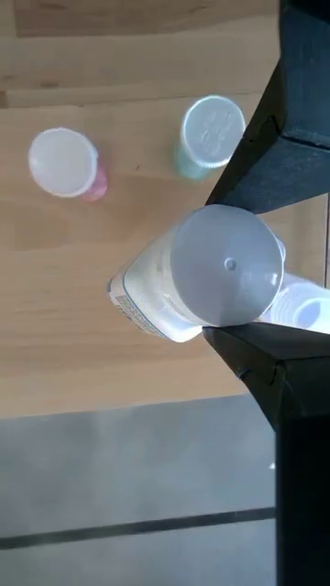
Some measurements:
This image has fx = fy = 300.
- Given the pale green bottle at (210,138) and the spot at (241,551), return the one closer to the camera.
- The pale green bottle at (210,138)
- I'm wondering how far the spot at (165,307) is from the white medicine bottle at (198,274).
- 0.03 m
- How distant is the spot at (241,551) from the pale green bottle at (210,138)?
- 1.99 m
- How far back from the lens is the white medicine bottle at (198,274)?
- 0.09 m
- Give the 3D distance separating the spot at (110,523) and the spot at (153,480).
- 0.31 m
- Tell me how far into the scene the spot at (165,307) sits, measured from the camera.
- 0.11 m
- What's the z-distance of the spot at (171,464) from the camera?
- 1.35 m
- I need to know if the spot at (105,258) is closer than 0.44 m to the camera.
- Yep
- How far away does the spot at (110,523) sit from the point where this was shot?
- 1.40 m
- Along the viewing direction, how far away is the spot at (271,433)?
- 1.36 m
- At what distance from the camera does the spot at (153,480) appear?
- 1.36 m
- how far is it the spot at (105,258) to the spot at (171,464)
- 1.42 m
